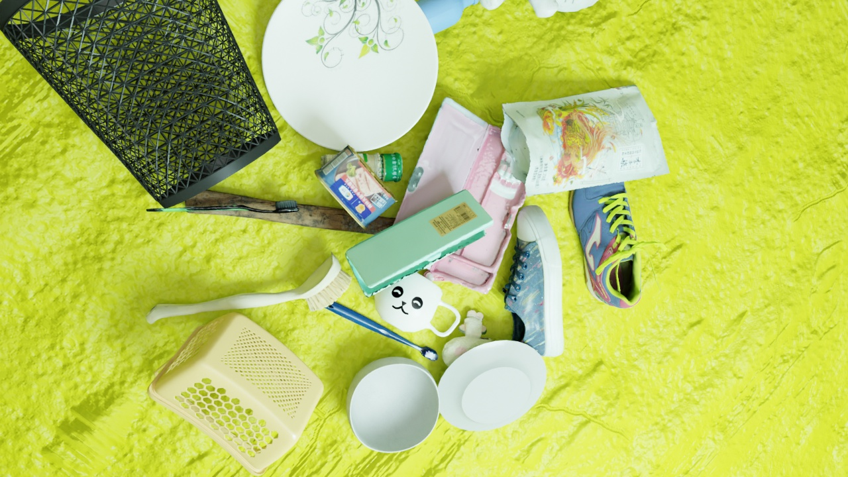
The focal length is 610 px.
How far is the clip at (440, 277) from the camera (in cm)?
89.5
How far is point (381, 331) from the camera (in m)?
0.874
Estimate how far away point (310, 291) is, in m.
0.785
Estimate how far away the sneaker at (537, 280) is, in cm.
89.8
